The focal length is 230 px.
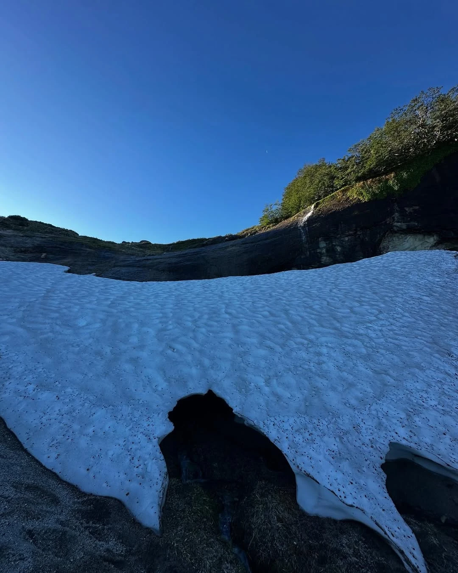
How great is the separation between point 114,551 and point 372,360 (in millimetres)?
4769

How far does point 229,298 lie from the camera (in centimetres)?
761

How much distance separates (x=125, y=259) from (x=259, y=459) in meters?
15.4

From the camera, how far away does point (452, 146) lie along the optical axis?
527 inches

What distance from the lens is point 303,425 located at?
335 cm

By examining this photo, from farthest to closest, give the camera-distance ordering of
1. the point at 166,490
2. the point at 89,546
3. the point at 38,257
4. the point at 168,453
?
the point at 38,257, the point at 168,453, the point at 166,490, the point at 89,546

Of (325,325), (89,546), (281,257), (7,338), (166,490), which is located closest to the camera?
(89,546)

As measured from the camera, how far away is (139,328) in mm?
5375

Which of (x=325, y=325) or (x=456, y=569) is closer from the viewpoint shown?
(x=456, y=569)

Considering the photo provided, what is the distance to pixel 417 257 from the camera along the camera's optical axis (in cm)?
1107

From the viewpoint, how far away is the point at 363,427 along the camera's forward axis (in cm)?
335

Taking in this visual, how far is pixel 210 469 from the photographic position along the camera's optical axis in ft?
11.2

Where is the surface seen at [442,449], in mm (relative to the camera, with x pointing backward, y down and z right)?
(-3141, 2263, 2963)

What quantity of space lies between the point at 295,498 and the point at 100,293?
24.4ft

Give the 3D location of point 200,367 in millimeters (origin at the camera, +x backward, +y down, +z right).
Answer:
(-4332, 1555, -540)

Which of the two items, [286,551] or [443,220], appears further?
[443,220]

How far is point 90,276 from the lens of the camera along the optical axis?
10.3 meters

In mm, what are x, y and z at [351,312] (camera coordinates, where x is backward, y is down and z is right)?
(-6332, 730, 3423)

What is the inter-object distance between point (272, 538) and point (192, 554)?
0.89 m

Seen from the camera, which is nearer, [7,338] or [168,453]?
[168,453]

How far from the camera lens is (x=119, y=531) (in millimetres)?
2340

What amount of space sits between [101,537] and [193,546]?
955 mm

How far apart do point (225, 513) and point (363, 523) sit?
5.22 feet
